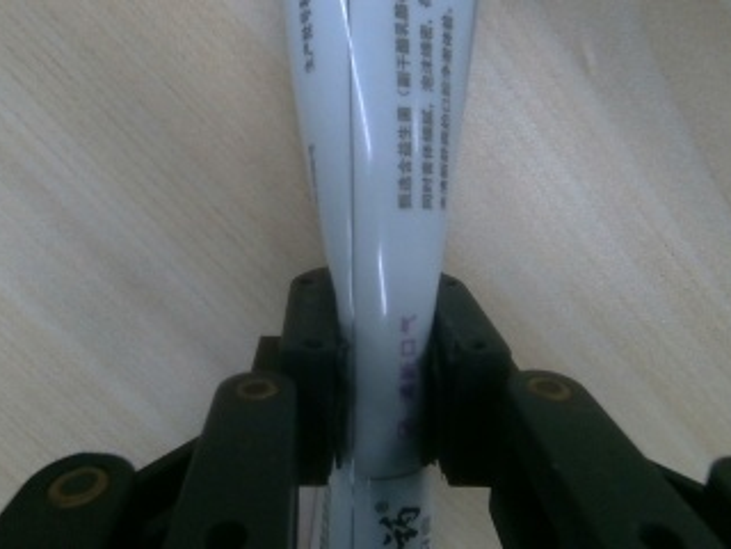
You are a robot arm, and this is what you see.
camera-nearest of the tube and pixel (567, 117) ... the tube
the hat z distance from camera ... no hat in this image
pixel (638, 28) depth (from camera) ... 107 mm
